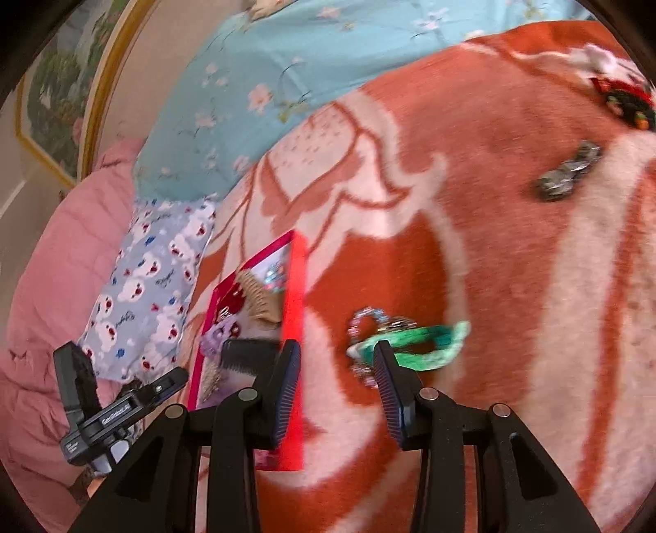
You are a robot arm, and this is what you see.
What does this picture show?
Black gripper jaws are held over a bed with an orange and cream patterned blanket, pillows, an open box of small items and a few hair accessories or trinkets.
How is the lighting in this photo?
The scene is lit well enough to make out the objects clearly.
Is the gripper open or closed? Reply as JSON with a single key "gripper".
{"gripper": "open"}
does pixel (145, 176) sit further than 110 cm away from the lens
no
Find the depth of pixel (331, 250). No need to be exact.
Somewhere near 30 cm.
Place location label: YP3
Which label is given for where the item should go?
The item should go to the location labelled YP3.
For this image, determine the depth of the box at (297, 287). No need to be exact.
Depth: 28 cm.
